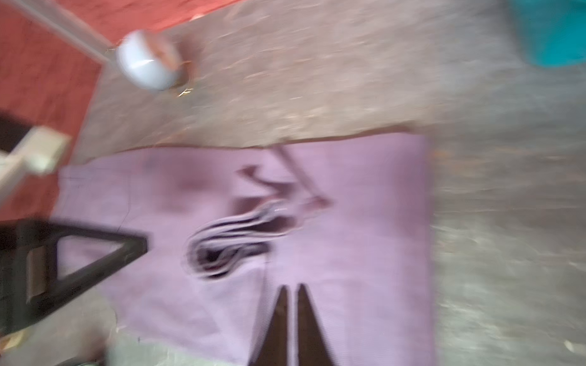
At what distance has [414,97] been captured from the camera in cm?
23.6

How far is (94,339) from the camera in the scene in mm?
351

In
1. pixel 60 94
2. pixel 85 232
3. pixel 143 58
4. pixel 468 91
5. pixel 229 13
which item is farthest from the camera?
pixel 60 94

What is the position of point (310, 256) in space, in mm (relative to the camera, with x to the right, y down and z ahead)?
(19, 76, 239)

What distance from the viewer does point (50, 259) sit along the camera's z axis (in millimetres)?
142

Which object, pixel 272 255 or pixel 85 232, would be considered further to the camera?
pixel 272 255

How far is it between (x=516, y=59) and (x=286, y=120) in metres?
0.245

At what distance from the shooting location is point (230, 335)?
0.847 feet

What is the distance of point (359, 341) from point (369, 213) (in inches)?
4.46

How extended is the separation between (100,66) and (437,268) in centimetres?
88.7

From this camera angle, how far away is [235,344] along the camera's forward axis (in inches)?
10.01

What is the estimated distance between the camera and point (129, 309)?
33.3 centimetres

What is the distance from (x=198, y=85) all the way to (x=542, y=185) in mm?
470

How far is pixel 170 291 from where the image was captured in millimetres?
305

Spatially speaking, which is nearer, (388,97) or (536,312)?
(536,312)

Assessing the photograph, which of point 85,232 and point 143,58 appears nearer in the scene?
point 85,232

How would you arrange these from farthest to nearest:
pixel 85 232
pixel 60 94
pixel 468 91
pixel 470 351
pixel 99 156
pixel 60 94 > pixel 99 156 > pixel 468 91 > pixel 470 351 > pixel 85 232

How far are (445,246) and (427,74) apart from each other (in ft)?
0.560

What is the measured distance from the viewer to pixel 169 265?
31.3cm

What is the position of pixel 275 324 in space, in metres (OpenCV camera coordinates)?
(-0.006, 0.043, 0.071)

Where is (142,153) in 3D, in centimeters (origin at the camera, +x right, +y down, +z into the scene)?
(-29.3, -5.4, 41.0)

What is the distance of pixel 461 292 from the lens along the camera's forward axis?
187 mm

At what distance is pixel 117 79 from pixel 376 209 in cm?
66.5
